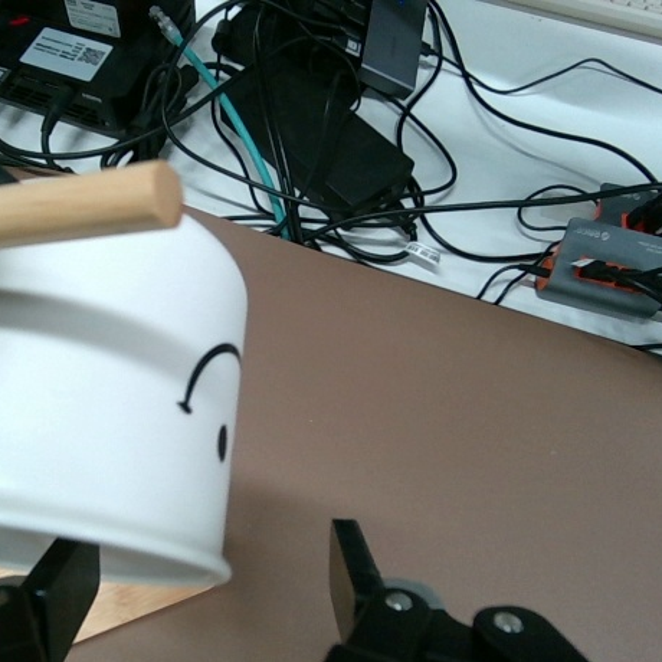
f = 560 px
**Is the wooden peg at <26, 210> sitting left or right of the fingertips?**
For the wooden peg at <26, 210>, it's left.

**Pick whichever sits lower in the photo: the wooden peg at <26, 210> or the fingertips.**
The fingertips are lower in the photo.

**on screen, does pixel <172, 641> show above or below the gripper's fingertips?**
Pixel <172, 641> appears below the gripper's fingertips in the 2D image.

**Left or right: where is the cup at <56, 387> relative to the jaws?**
left

